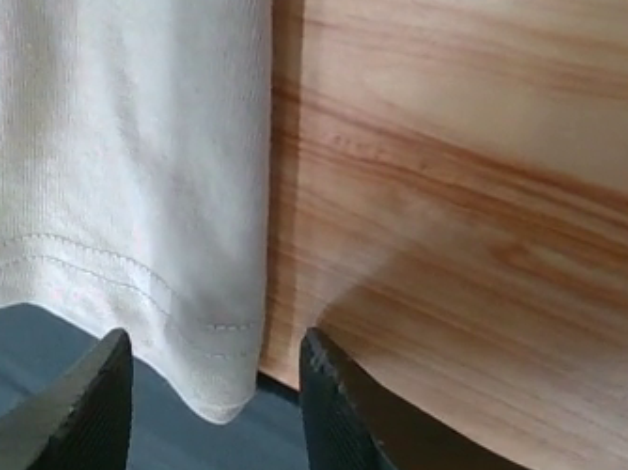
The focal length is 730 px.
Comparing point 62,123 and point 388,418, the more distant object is point 62,123.
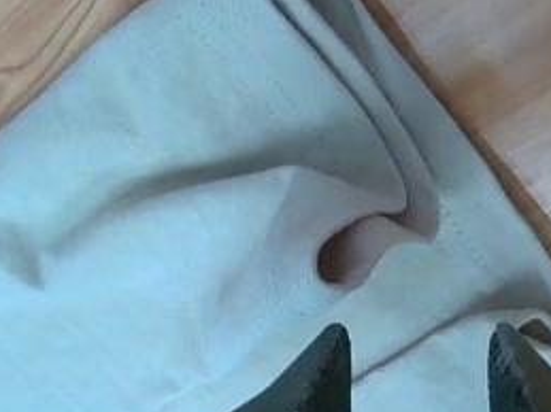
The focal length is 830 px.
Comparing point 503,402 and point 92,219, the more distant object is point 92,219.
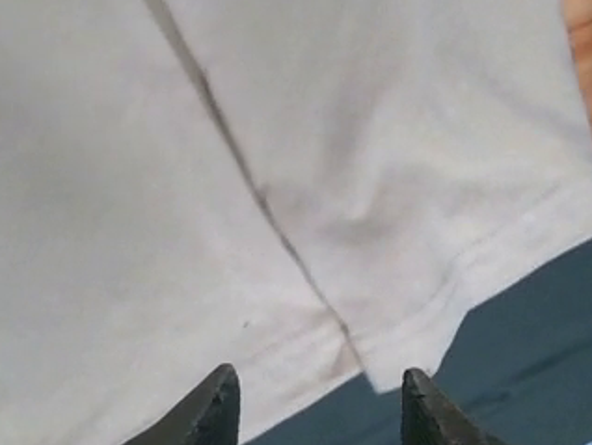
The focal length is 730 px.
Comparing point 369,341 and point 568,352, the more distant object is point 568,352.
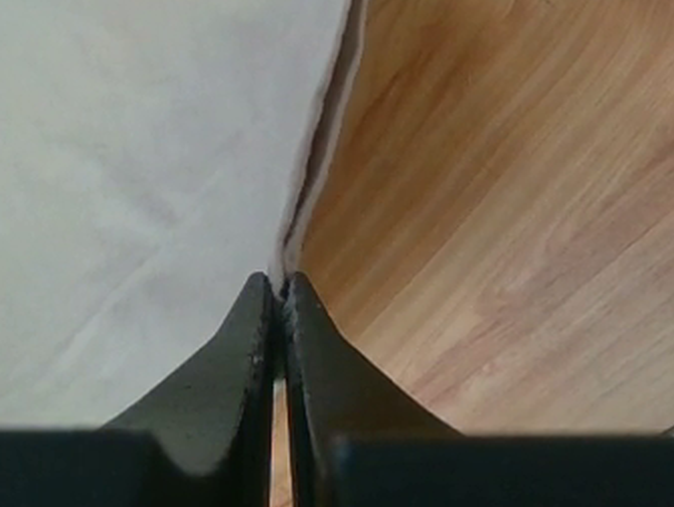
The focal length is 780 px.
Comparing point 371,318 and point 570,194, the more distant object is point 371,318.
